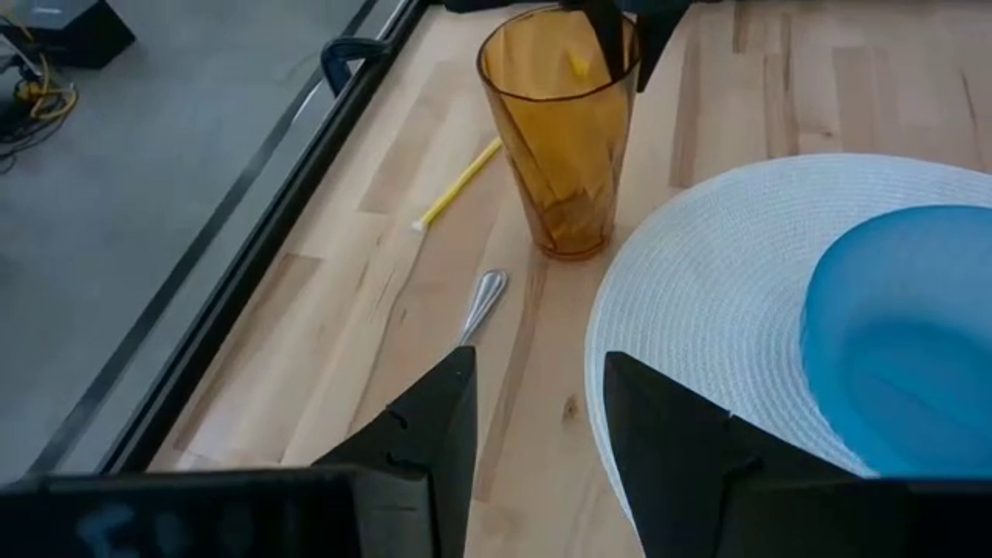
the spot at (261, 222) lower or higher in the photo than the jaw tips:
Higher.
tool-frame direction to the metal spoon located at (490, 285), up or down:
Down.
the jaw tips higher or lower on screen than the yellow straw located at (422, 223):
Lower.
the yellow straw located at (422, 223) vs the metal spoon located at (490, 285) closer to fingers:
The metal spoon.
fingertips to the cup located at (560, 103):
2.0 centimetres right; 5.5 centimetres up; 17.7 centimetres forward.
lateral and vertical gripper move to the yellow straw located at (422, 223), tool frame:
7.7 centimetres left; 4.2 centimetres down.
